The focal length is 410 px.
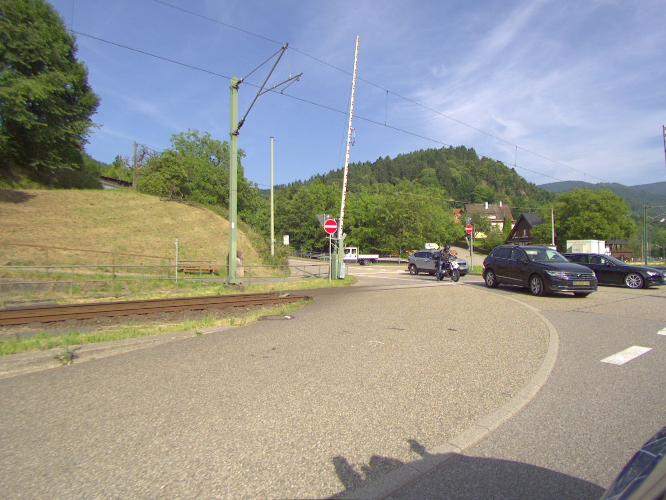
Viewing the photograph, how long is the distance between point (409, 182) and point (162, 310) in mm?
53752

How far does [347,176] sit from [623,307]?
12.2m

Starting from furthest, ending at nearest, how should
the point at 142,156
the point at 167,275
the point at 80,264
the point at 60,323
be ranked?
the point at 142,156 → the point at 167,275 → the point at 80,264 → the point at 60,323

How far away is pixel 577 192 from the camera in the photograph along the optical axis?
68.4m

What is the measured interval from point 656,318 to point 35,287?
16.9 meters

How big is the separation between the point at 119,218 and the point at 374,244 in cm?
4735

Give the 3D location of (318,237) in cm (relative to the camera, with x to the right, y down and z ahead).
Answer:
(-253, -209, 7194)

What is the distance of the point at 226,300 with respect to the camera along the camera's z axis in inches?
474

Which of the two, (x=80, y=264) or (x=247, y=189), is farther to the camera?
(x=247, y=189)

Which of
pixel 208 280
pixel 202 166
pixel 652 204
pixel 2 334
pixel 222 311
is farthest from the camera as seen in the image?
pixel 652 204

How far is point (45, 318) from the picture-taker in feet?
26.2

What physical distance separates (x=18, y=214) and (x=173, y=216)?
10177 mm

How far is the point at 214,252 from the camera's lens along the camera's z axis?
24158 mm

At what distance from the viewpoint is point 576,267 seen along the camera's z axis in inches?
519

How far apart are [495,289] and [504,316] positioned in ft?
22.2

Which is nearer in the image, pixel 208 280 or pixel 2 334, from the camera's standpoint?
pixel 2 334

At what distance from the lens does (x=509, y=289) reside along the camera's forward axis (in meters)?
15.2

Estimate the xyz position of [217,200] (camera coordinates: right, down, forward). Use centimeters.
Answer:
(-1307, -542, 4624)

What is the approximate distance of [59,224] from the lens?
20361 mm

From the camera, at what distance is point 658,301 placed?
12444mm

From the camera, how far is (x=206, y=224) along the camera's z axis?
30.0 metres

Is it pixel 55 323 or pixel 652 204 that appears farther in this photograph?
pixel 652 204

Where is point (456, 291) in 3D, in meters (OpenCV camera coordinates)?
(4.11, 1.33, 13.89)
